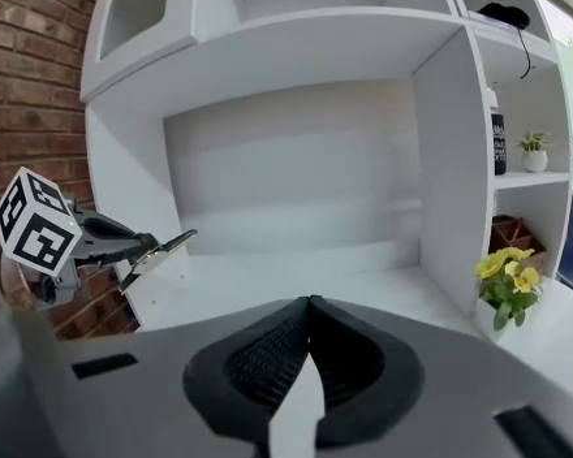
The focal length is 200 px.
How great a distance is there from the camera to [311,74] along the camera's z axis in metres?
0.337

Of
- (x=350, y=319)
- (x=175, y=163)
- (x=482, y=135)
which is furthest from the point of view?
(x=175, y=163)

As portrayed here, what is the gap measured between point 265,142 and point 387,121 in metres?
0.364

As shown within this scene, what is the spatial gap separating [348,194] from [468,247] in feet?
1.138

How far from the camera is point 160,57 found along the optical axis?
21.1 cm

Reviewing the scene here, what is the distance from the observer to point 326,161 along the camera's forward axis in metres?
0.526

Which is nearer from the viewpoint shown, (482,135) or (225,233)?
(482,135)

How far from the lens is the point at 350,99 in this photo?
0.456 metres

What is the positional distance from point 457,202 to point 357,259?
0.286 metres

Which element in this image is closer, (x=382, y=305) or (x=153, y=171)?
(x=382, y=305)

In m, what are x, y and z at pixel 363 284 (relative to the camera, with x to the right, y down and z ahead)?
(0.186, 0.140, 0.458)

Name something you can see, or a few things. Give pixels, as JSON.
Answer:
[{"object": "dark bottle", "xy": [498, 139]}]

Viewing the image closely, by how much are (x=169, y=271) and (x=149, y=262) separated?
0.276 meters

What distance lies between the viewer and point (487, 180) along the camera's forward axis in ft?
0.616

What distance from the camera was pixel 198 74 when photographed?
0.287 m

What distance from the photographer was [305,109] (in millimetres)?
488

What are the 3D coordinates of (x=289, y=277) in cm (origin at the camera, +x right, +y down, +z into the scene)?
(0.8, 13.5, 54.6)

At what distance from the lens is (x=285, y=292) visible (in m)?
0.489
